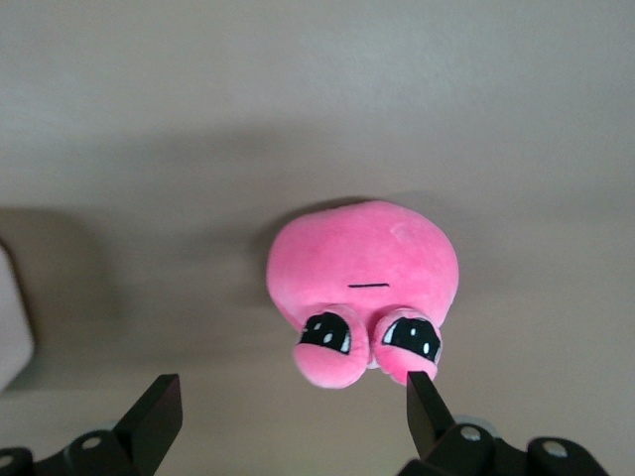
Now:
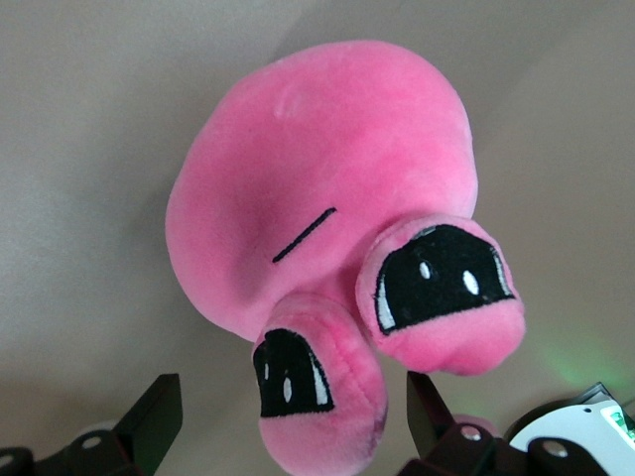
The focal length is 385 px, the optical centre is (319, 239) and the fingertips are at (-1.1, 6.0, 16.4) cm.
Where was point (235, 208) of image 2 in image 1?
[349, 252]
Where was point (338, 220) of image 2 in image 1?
[387, 291]
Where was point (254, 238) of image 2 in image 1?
[347, 270]
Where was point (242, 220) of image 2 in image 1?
[349, 259]
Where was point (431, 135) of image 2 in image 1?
[441, 287]
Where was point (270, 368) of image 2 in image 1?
[321, 325]
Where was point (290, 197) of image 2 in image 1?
[376, 267]
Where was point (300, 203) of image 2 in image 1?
[378, 272]
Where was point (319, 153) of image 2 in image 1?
[398, 260]
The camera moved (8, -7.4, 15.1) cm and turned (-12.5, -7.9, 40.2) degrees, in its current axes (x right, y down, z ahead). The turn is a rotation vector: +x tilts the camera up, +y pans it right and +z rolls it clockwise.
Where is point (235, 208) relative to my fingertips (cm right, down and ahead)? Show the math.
Match in image 1: (349, 252)
Lens distortion: small
Corrected for the turn = (349, 252) rotated by (12.5, 7.9, -40.2) degrees = (373, 131)
Disparity in x = 373 - 235 = 138 px
Pixels from centre = 373 - 319 = 54 px
Depth = (focal length * move right - pixels from centre * move ahead) / disparity = (385 * 8 - 54 * 15.1) / 138 = (3080 - 815.4) / 138 = 2264.6 / 138 = 16.4 cm
Right of the camera = (x - centre x) * depth / focal length = (235 - 319) * 16.4 / 385 = -3.6 cm
Down from the camera = (y - centre y) * depth / focal length = (208 - 239) * 16.4 / 385 = -1.3 cm
From the fingertips = (right, down, depth) - fingertips = (-3.6, -1.3, 16.4) - (-1.1, 6.0, 16.4) = (-2.5, -7.3, 0.0) cm
Between the fingers? no
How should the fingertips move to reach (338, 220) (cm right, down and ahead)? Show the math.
Match in image 1: (387, 291)
Lens distortion: small
Corrected for the turn = (387, 291) rotated by (12.5, 7.9, -40.2) degrees = (430, 136)
Disparity in x = 430 - 338 = 92 px
Pixels from centre = 430 - 319 = 111 px
Depth = (focal length * move right - pixels from centre * move ahead) / disparity = (385 * 8 - 111 * 15.1) / 92 = (3080 - 1676.1) / 92 = 1403.9 / 92 = 15.3 cm
Right of the camera = (x - centre x) * depth / focal length = (338 - 319) * 15.3 / 385 = 0.8 cm
Down from the camera = (y - centre y) * depth / focal length = (220 - 239) * 15.3 / 385 = -0.8 cm
From the fingertips = (right, down, depth) - fingertips = (0.8, -0.8, 15.3) - (-1.1, 6.0, 16.4) = (1.9, -6.8, -1.1) cm
Between the fingers? no
